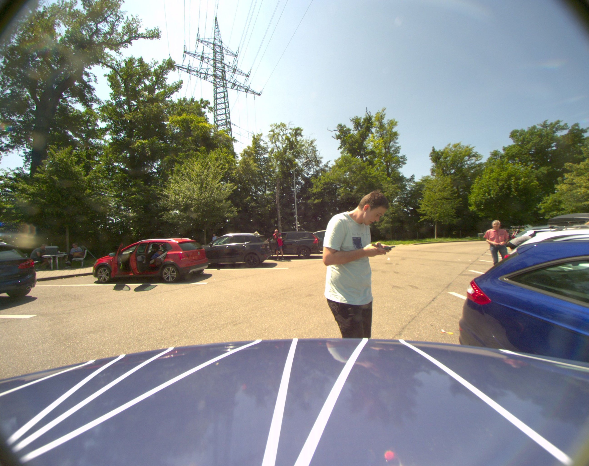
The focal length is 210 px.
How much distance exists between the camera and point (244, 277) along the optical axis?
8173 mm

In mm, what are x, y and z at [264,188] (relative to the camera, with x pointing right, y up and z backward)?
(-4273, 6405, -28512)

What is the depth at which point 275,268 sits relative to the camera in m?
9.79

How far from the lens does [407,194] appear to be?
115 feet

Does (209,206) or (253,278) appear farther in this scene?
(209,206)

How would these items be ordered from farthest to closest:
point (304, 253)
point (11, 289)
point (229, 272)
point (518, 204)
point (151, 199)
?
point (518, 204) → point (151, 199) → point (304, 253) → point (229, 272) → point (11, 289)

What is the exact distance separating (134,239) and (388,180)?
1267 inches

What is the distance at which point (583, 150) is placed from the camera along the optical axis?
13.9 meters

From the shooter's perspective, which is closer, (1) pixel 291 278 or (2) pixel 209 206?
(1) pixel 291 278

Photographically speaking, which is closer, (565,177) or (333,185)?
(565,177)

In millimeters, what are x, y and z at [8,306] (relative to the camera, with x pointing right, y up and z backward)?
(-7475, -1857, -5379)

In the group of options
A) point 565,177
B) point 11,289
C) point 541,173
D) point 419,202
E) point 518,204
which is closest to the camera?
point 11,289

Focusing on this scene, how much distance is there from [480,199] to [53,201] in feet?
126

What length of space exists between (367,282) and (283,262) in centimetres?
1017

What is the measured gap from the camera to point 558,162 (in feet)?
144

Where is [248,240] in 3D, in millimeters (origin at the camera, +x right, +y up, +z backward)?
(-2201, -247, -9612)

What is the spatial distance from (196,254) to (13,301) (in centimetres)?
457

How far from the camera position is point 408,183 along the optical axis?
39258 millimetres

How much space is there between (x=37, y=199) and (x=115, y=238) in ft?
25.9

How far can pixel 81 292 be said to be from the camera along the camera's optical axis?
6.60 m

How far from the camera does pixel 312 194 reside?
27.4 metres

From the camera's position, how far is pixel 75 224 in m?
11.8

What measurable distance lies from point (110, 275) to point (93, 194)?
9338 mm
